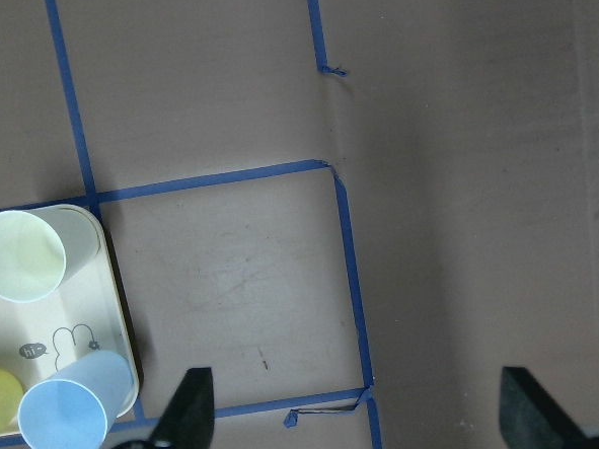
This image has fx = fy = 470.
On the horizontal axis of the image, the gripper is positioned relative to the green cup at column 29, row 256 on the right.
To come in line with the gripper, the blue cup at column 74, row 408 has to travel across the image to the right.
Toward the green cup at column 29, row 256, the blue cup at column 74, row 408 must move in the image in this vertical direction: up.
